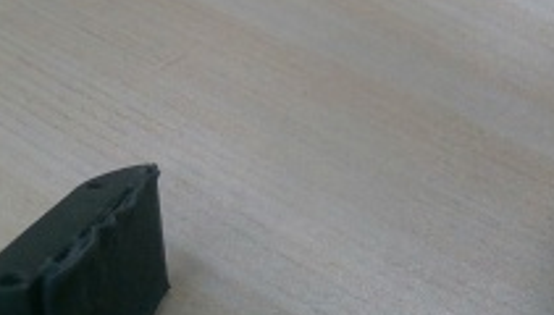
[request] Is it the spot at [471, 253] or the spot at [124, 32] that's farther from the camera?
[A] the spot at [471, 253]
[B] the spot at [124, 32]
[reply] B
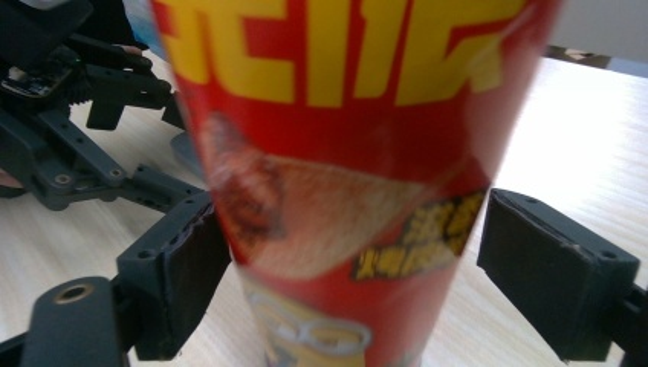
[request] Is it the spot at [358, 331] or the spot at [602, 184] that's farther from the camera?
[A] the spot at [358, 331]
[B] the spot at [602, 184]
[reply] B
